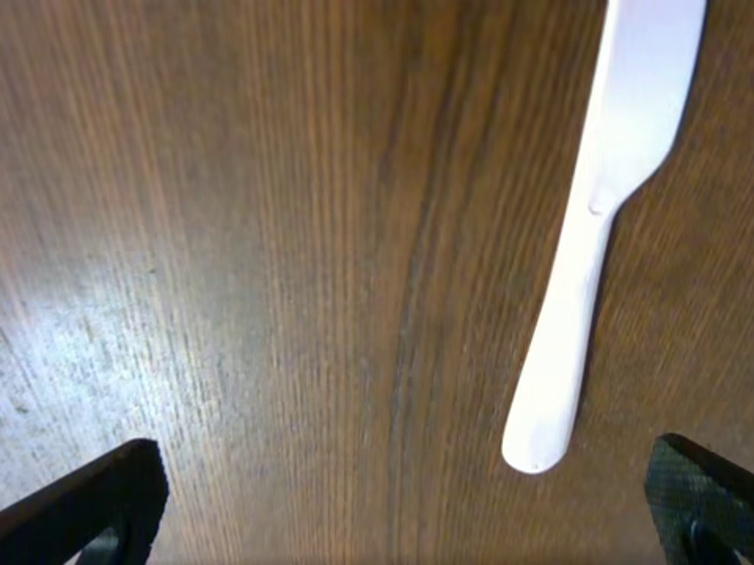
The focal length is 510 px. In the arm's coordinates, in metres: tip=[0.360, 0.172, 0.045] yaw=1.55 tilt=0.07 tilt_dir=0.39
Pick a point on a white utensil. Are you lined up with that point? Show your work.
White utensil: at (651, 25)
Where the gripper would land: (401, 301)
Gap right in the image ≈ 0.054 m
Gap up in the image ≈ 0.070 m
Image right, in the arm's axes = (cos(yaw), sin(yaw)) = (cos(1.55), sin(1.55)) = (0.021, 1.000)
Image up, in the arm's axes = (-sin(yaw), cos(yaw)) = (-1.000, 0.021)
Move = gap right × image right + gap up × image up = 0.054 × (0.021, 1.000) + 0.070 × (-1.000, 0.021) = (-0.069, 0.055) m
Goal = tip + move = (0.360, 0.172) + (-0.069, 0.055) = (0.291, 0.227) m
Length of the move = √((-0.069)² + 0.055²) = 0.088 m
Lined up (within 0.02 m)? 0.088 ≥ 0.02, so no
